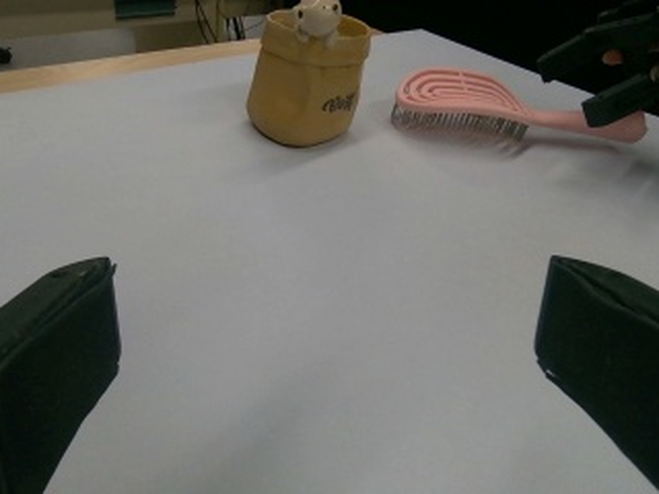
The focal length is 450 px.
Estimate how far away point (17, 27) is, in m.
1.23
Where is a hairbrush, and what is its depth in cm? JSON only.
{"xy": [454, 99], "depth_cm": 36.1}
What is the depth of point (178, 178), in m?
0.28
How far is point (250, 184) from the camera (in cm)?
28.4
